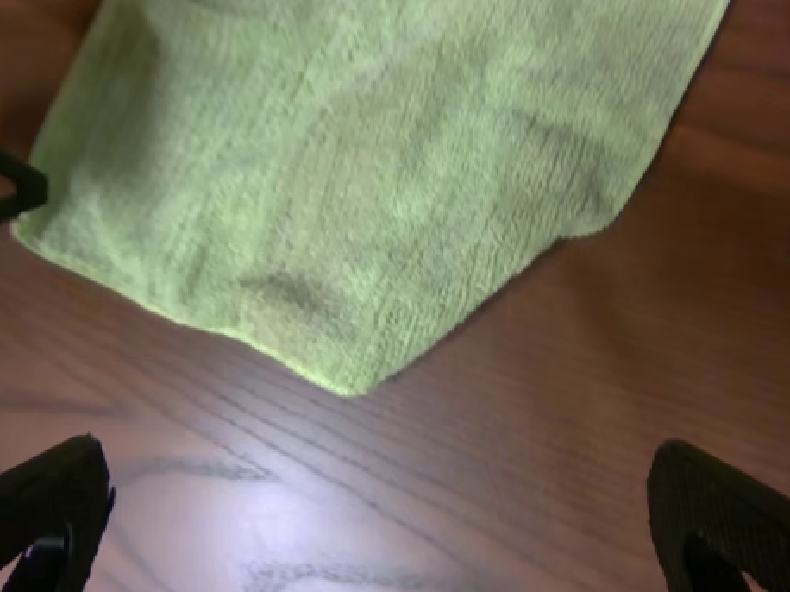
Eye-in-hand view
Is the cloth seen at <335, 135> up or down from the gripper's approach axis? up
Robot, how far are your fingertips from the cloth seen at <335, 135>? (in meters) approx. 0.198 metres
